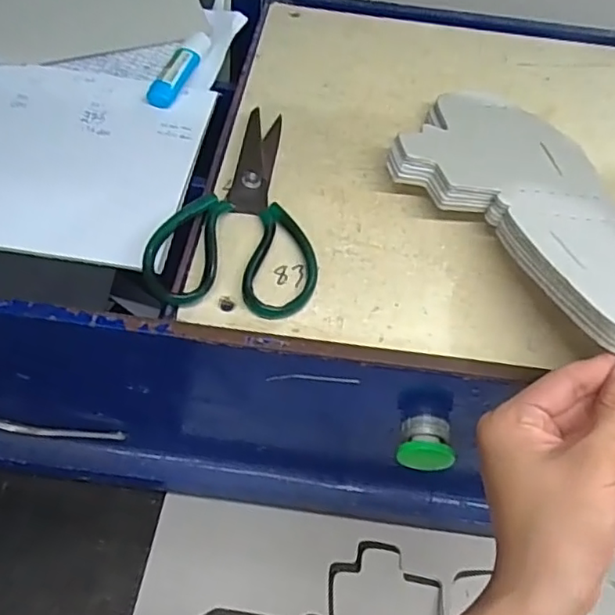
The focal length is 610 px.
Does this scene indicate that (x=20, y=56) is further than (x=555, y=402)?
Yes

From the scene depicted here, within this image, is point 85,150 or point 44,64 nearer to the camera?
point 85,150

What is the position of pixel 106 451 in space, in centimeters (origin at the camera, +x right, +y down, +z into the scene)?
(-17.3, 12.4, 52.2)

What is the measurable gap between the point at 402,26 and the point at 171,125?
27.0 centimetres

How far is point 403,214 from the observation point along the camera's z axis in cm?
46.2

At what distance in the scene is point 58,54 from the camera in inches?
21.75

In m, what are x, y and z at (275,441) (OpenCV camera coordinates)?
(-0.027, 0.110, 0.495)

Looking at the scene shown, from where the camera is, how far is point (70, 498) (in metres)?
0.608

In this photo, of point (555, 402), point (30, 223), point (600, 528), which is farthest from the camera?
point (30, 223)

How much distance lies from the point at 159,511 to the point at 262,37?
1.569 feet

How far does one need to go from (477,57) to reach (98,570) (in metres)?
0.617

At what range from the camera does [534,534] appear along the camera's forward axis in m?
0.279

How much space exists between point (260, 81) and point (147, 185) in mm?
156

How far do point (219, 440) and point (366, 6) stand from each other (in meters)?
0.464

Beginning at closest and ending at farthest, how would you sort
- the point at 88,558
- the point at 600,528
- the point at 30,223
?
the point at 600,528
the point at 30,223
the point at 88,558

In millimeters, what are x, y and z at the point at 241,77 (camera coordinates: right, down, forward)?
(-61, -211, 555)

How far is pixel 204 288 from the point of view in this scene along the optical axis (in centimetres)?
39.7

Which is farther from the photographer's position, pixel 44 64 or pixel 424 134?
pixel 44 64

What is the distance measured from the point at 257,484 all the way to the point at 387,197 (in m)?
0.269

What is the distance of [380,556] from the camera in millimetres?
591

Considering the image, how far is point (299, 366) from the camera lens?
15.13 inches

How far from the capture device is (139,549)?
1.919ft

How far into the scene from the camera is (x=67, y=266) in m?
0.454
